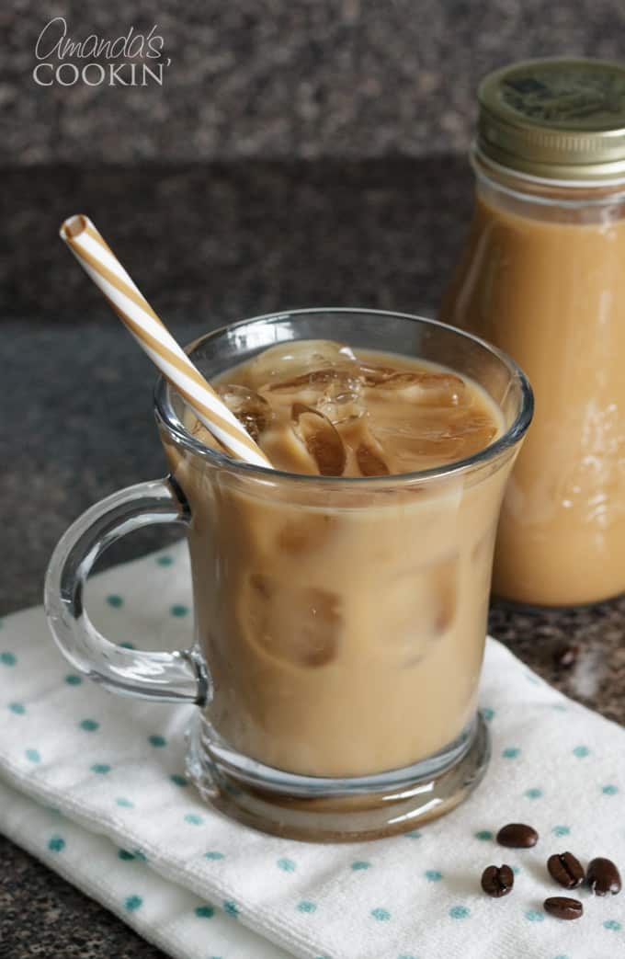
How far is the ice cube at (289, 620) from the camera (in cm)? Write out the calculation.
Edges: (250, 619), (342, 619)
True size ~ 2.3 cm
Size in the image = 342 - 250 = 92 px
Focal length ~ 2510 px
Distance from the camera = focal length * true size / size in the image = 2510 * 2.3 / 92 = 62.8 cm
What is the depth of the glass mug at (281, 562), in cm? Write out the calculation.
Edges: (307, 308), (307, 840)
True size ~ 13.6 cm
Size in the image = 840 - 308 = 532 px
Distance from the camera = focal length * true size / size in the image = 2510 * 13.6 / 532 = 64.2 cm
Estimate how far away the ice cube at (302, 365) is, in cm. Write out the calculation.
Edges: (249, 378), (350, 347)
True size ~ 2.8 cm
Size in the image = sqrt((350 - 249)**2 + (378 - 347)**2) = 106 px
Distance from the camera = focal length * true size / size in the image = 2510 * 2.8 / 106 = 66.3 cm
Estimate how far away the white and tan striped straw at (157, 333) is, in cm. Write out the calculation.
Edges: (67, 219), (251, 465)
True size ~ 7.4 cm
Size in the image = sqrt((251 - 67)**2 + (465 - 219)**2) = 307 px
Distance from the camera = focal length * true size / size in the image = 2510 * 7.4 / 307 = 60.5 cm
